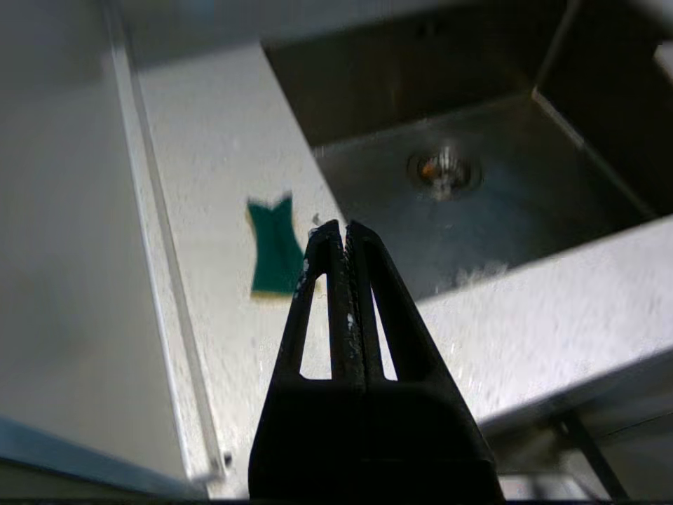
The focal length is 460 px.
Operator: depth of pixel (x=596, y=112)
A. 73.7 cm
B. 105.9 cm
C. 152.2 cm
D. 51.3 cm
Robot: A
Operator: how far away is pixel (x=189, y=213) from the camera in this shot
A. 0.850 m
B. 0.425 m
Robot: B
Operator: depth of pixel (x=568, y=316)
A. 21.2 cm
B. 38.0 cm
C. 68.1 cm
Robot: B
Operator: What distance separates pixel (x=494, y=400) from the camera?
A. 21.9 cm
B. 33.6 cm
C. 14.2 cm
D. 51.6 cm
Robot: B
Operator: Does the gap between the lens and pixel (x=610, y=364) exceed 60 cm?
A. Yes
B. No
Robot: B
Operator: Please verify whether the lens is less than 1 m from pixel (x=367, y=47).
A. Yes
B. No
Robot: A
